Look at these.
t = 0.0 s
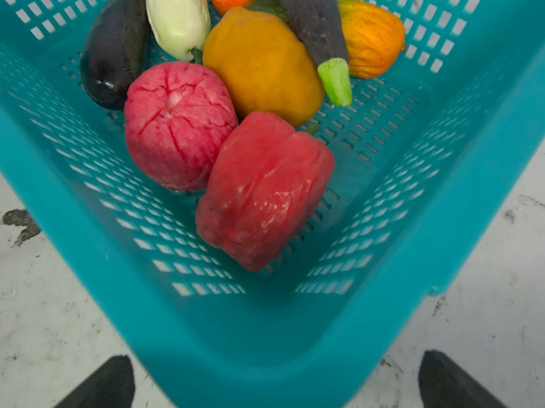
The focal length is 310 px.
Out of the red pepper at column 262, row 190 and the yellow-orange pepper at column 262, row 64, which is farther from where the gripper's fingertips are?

yellow-orange pepper

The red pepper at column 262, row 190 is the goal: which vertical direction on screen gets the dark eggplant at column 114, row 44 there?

down

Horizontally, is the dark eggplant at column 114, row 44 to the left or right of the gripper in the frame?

left

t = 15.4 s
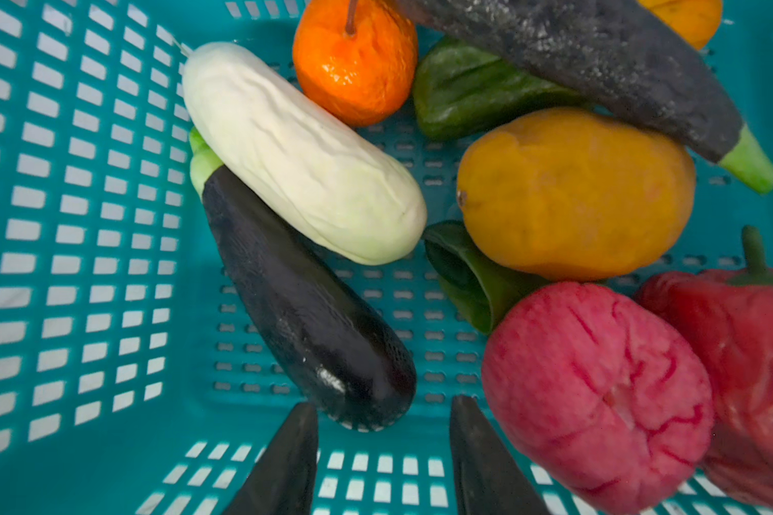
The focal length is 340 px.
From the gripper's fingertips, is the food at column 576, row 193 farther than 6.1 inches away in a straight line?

no

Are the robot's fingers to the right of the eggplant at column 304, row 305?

yes

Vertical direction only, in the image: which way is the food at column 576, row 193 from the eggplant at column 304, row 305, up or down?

up

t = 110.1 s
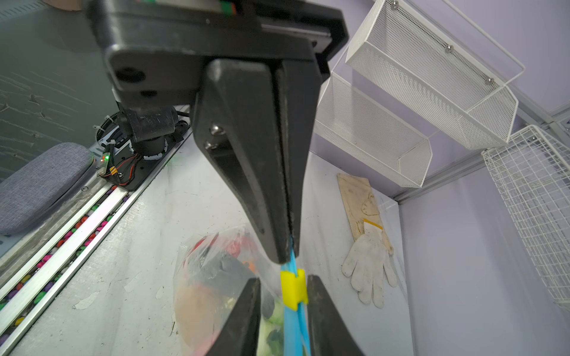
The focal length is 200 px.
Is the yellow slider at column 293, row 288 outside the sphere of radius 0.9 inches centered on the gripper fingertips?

no

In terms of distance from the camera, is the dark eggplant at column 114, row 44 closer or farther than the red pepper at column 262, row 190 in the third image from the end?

farther

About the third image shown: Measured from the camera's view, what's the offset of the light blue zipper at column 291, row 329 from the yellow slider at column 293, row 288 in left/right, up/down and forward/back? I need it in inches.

left by 0.0; down by 0.6; back by 0.2

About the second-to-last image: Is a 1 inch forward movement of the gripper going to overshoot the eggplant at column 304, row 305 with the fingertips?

no

